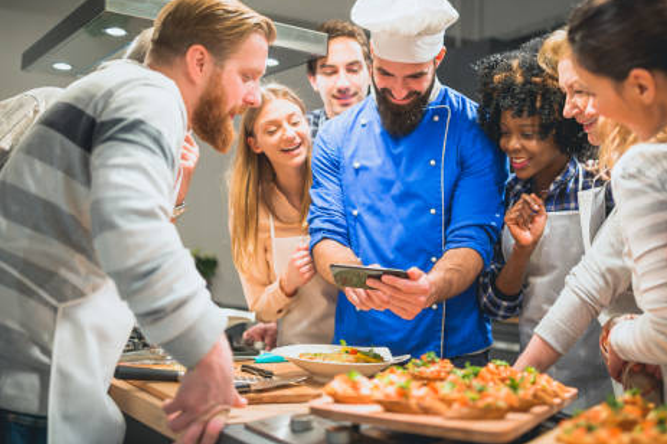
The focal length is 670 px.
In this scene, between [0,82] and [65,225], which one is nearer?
[65,225]

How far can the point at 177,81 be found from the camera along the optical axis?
4.86 feet

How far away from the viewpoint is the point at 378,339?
2.07 metres

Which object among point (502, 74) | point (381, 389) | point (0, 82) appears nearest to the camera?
point (381, 389)

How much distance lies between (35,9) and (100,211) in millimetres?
4542

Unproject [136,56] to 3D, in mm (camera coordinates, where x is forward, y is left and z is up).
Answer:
(1805, 526, 440)

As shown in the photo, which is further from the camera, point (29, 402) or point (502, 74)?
point (502, 74)

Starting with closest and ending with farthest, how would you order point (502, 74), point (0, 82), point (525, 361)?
point (525, 361) → point (502, 74) → point (0, 82)

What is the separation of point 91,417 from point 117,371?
0.34 metres

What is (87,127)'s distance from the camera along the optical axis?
4.06ft

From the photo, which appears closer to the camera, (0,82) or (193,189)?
(0,82)

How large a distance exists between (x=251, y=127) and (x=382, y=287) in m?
1.09

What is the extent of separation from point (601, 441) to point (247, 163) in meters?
1.92

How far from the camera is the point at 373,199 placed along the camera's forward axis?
2.12 meters

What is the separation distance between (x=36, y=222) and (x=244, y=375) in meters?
0.61

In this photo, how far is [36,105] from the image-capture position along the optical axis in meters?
1.95

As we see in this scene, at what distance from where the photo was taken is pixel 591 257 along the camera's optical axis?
1.43 m

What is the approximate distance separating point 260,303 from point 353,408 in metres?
1.34

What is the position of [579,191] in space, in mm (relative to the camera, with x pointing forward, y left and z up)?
(1943, -721, 90)

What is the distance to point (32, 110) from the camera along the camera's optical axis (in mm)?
1930

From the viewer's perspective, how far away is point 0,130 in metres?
1.86

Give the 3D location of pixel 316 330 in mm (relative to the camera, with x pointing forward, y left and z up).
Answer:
(2310, 58, -369)

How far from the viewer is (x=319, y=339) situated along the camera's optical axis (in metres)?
2.32
